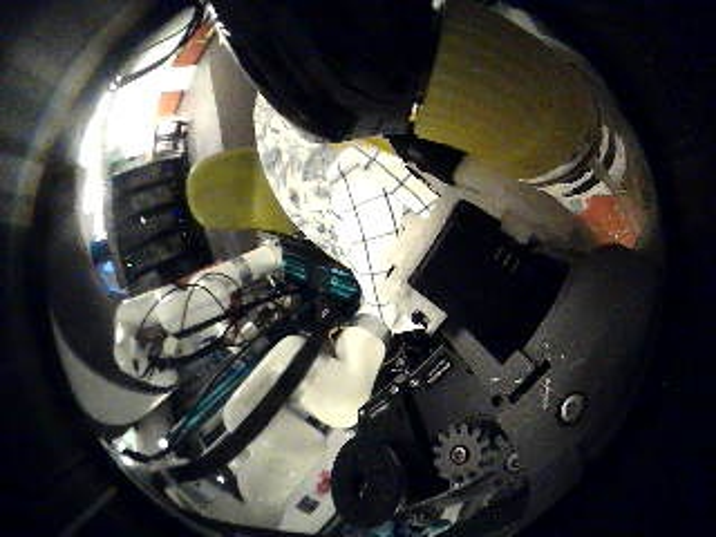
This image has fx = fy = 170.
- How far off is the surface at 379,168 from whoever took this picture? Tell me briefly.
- 22.6 centimetres.
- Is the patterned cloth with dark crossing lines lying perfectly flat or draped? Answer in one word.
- Draped
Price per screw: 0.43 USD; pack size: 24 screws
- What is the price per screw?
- The price per screw is 0.43 USD.
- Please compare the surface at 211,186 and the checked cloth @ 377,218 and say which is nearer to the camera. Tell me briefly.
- The checked cloth @ 377,218, it seems.
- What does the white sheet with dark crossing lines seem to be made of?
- Fabric, by the look of it
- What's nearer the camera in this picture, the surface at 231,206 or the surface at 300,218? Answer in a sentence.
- The surface at 300,218 is in front.
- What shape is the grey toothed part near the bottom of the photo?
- It is round with teeth around its edge, like a gear.
